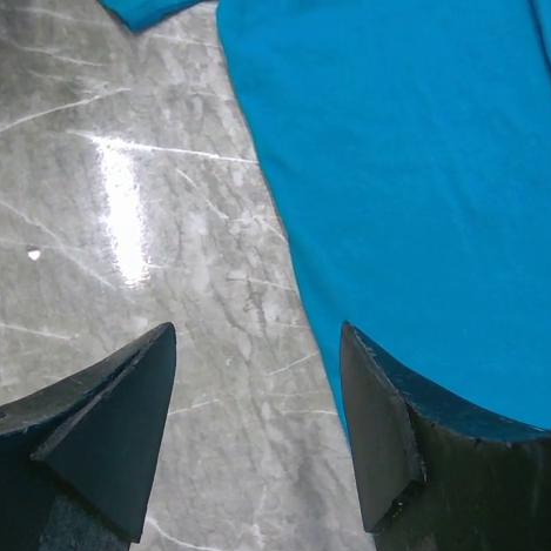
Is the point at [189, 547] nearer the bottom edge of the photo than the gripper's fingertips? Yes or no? yes
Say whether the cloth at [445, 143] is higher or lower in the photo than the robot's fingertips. higher
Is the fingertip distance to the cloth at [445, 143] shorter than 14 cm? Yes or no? no
